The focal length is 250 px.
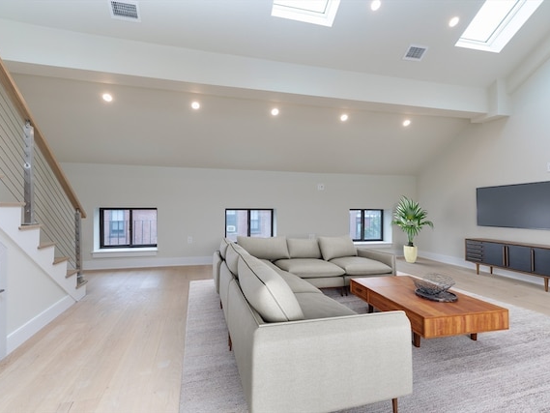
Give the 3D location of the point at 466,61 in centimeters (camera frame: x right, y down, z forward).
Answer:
(287, -218, 392)

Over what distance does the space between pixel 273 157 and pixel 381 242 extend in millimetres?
3546

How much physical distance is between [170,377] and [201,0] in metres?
3.50

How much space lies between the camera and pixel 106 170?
15.7 ft

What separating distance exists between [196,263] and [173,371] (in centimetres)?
360

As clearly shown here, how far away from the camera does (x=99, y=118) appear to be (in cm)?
379

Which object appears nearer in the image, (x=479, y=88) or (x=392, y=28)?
(x=392, y=28)

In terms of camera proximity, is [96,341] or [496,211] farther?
[496,211]

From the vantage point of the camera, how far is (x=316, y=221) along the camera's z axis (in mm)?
5968

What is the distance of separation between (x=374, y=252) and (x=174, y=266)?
12.4 ft

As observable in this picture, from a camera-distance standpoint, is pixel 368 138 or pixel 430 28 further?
pixel 368 138

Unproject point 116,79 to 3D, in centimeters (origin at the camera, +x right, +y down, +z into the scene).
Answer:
(-195, -156, 303)

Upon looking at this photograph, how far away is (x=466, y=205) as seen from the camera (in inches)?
212

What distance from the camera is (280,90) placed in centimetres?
344

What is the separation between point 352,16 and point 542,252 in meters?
4.21

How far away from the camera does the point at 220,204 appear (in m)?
5.41

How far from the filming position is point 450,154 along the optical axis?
568cm

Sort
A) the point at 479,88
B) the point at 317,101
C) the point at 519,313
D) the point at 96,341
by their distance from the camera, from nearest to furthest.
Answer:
the point at 96,341
the point at 519,313
the point at 317,101
the point at 479,88

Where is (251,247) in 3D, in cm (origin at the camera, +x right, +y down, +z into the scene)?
(-34, 58, 363)

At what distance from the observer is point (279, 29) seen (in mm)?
3042

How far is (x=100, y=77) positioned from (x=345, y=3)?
3.01 metres

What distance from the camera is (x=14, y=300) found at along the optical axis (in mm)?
2057

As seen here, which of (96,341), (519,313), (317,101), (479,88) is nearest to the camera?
(96,341)
